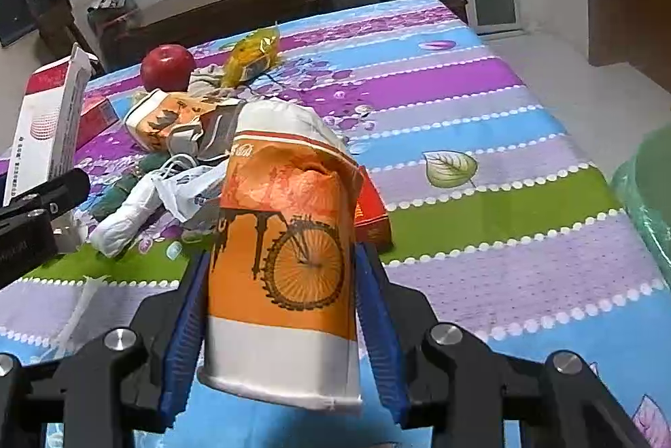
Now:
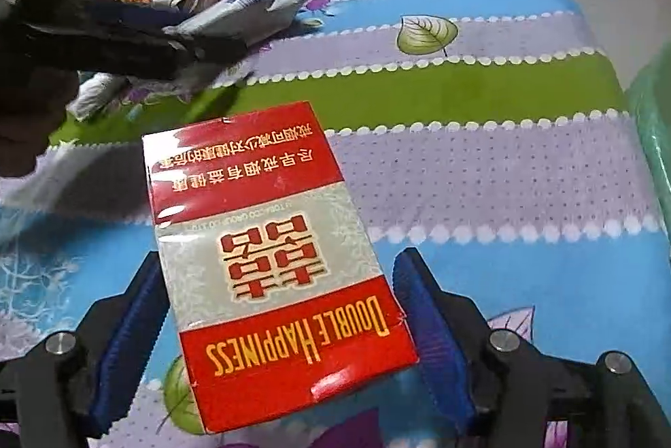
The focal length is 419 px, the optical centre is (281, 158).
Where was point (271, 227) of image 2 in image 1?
hidden
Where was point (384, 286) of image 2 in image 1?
hidden
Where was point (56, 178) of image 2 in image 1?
[91, 316]
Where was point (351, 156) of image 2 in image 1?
[423, 281]
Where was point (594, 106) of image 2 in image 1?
[598, 210]
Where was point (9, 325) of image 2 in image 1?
out of view
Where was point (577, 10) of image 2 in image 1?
[565, 131]
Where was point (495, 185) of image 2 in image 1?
[543, 285]
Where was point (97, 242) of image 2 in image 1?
hidden
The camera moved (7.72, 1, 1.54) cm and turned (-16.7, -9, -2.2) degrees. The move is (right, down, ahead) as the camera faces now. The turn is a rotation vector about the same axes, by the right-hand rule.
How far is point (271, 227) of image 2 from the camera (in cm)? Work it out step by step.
Match in image 1: hidden, so can't triangulate
Estimated depth ≈ 11.2 cm
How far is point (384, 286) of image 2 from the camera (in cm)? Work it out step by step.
Match in image 1: hidden, so can't triangulate
Estimated depth ≈ 10.3 cm
